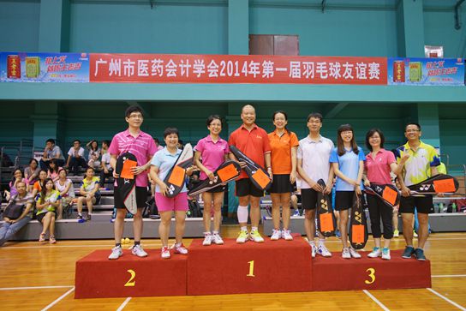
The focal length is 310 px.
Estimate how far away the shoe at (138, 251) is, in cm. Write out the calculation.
Edge pixels: (131, 253), (147, 253)
Actual span across the line of sight ≈ 18.6 cm
Span in the image = 147 - 131 = 16 px
Depth = focal length × actual span / span in the image = 310 × 18.6 / 16 = 360.4 cm
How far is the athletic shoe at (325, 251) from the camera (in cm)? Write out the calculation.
Edge pixels: (319, 243), (330, 256)
Actual span across the line of sight ≈ 22.2 cm
Span in the image = √((330 - 319)² + (256 - 243)²) = 17 px
Depth = focal length × actual span / span in the image = 310 × 22.2 / 17 = 404.8 cm
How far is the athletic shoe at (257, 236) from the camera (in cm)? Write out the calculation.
Edge pixels: (249, 237), (263, 237)
Actual span across the line of sight ≈ 17.5 cm
Span in the image = 263 - 249 = 14 px
Depth = focal length × actual span / span in the image = 310 × 17.5 / 14 = 387.5 cm
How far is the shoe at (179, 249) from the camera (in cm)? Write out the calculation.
Edge pixels: (171, 248), (187, 248)
Actual span across the line of sight ≈ 18.8 cm
Span in the image = 187 - 171 = 16 px
Depth = focal length × actual span / span in the image = 310 × 18.8 / 16 = 364.2 cm
